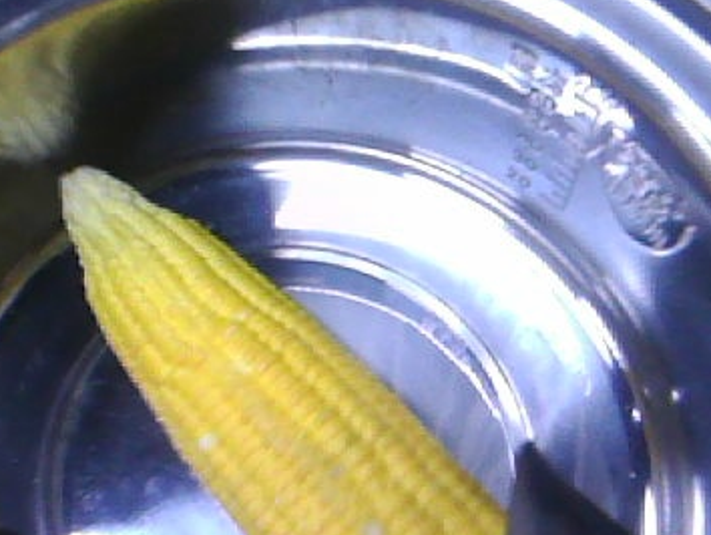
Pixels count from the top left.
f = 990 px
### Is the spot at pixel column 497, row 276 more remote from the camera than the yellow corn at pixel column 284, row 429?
yes

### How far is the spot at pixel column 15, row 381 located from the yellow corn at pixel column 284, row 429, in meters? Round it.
roughly 0.09 m

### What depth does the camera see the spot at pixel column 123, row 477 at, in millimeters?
roughly 271 mm

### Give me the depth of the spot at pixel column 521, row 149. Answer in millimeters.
roughly 251 mm

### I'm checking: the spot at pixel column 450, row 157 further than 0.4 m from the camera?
no

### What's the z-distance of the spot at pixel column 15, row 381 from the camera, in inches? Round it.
roughly 10 in

